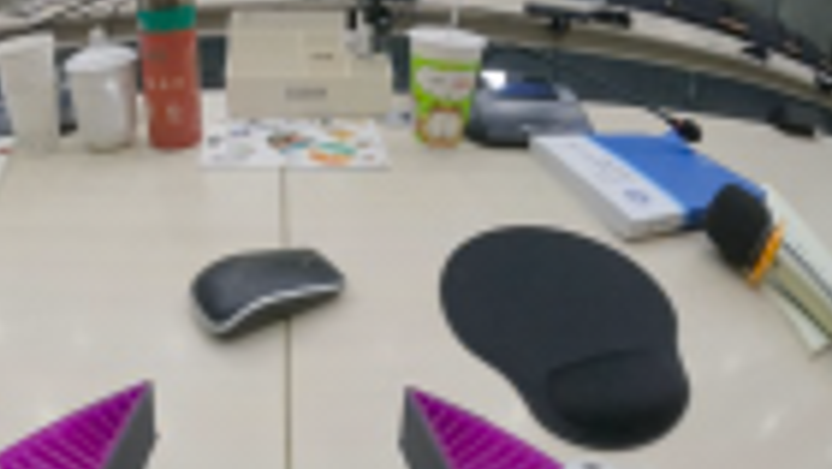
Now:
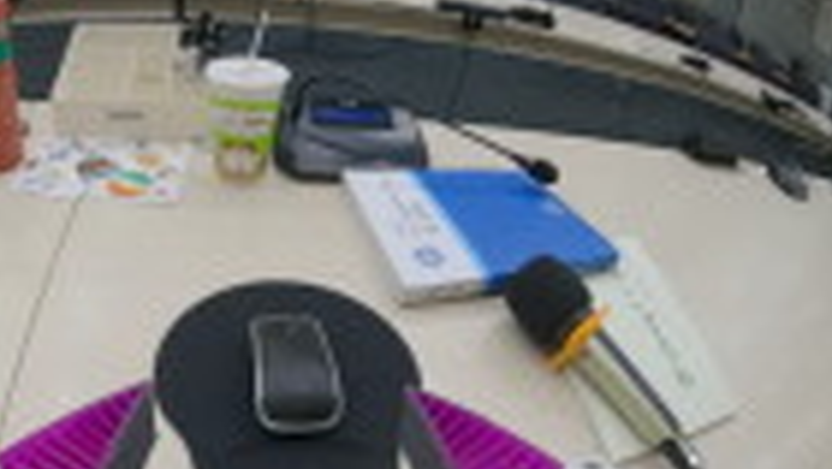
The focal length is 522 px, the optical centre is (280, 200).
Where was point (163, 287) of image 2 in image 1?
[414, 238]
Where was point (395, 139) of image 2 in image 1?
[561, 109]
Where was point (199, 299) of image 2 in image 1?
[457, 245]
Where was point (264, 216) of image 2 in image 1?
[476, 176]
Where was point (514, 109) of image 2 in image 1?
hidden
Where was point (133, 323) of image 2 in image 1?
[400, 271]
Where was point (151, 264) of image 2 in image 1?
[390, 219]
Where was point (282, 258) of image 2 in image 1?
[511, 208]
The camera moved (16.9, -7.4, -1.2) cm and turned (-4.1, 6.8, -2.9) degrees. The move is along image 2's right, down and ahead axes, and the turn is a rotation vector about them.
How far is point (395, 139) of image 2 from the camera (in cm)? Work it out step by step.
Same point in image 1: (561, 109)
Lens distortion: too large to triangulate
Depth by eye ≈ 67.6 cm
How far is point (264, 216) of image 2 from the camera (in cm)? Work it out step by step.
Same point in image 1: (476, 176)
Lens distortion: too large to triangulate
Depth by eye ≈ 57.1 cm
